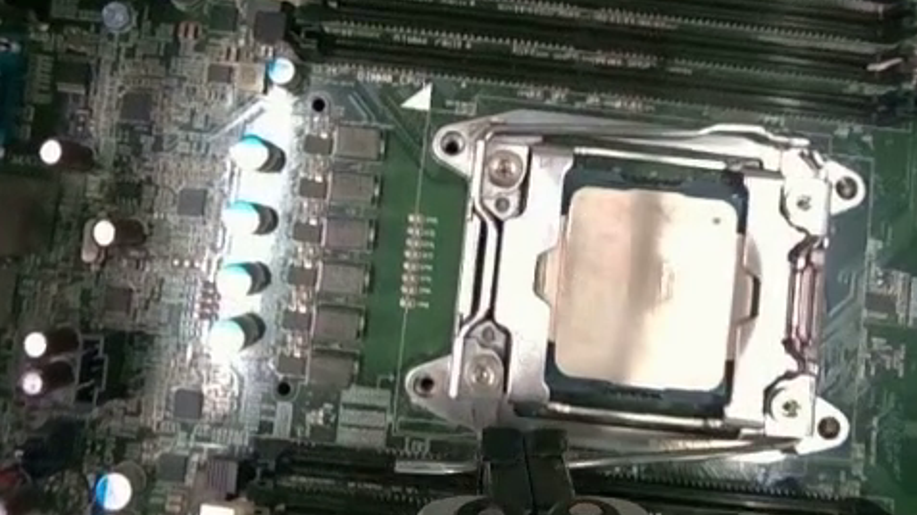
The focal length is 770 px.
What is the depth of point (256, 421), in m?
0.173
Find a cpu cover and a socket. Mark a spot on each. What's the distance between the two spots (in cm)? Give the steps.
Cpu cover: at (506, 256), depth ≈ 17.2 cm
Socket: at (668, 425), depth ≈ 17.2 cm
Difference in the image plane ≈ 5.3 cm
Depth difference = 17.2 − 17.2 = 0.0 cm
Total distance = √(difference in the image plane² + depth difference²) = √(5.3² + 0.0²) = 5.3 cm
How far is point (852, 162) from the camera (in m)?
0.182
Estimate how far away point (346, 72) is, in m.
0.180
